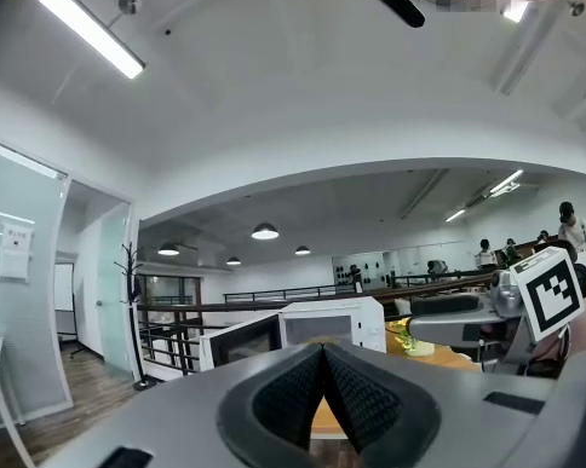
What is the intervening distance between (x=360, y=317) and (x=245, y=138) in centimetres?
215.9

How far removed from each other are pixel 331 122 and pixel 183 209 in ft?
6.349

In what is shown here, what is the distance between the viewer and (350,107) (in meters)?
1.751

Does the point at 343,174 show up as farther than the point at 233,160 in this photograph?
No

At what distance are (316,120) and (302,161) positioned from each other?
56.1 cm

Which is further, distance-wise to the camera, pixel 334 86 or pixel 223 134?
pixel 223 134

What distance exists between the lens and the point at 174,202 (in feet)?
6.830

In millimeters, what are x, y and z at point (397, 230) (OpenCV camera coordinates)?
(3834, -199, 6056)

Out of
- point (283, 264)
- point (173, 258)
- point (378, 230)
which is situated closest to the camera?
point (173, 258)

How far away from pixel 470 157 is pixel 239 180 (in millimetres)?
2334

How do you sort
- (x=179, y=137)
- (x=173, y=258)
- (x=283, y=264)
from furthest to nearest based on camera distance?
(x=283, y=264), (x=173, y=258), (x=179, y=137)

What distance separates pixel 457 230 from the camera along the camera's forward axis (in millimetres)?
5117

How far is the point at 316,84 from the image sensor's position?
76.79 inches

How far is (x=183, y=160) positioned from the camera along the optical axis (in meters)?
2.281

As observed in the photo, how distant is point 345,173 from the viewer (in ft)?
5.506

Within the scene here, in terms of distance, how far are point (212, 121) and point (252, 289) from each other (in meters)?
6.320

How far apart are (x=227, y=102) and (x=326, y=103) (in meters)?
1.450

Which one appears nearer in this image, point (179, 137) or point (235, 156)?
point (235, 156)

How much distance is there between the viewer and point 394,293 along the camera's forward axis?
124.9cm

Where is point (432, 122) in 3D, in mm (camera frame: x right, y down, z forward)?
(1412, -1238, 1456)

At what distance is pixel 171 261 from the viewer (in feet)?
15.537

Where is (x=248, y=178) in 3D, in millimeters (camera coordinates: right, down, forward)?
(-447, -559, 1827)

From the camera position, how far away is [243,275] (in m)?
7.577
